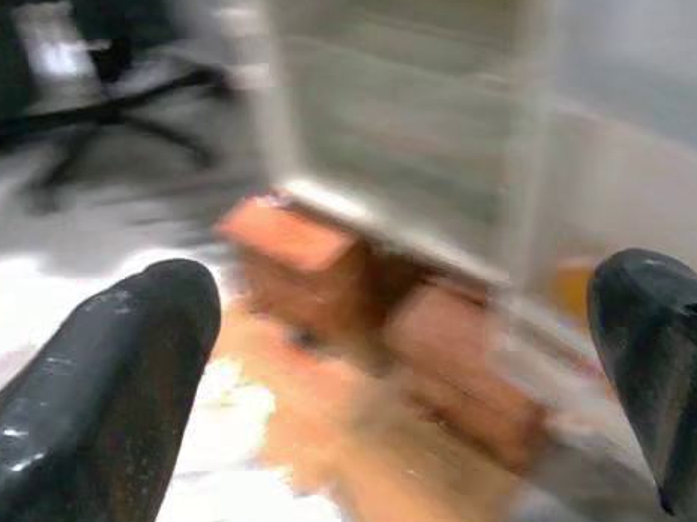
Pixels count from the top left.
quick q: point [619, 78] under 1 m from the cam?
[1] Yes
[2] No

1

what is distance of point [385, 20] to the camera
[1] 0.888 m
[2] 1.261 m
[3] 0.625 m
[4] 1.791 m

1

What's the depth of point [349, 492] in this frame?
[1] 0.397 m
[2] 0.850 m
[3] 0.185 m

2

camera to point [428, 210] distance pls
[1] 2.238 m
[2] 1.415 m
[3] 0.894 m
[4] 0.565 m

3

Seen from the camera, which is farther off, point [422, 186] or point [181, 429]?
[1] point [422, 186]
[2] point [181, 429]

1

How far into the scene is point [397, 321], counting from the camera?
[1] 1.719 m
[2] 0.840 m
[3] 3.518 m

2

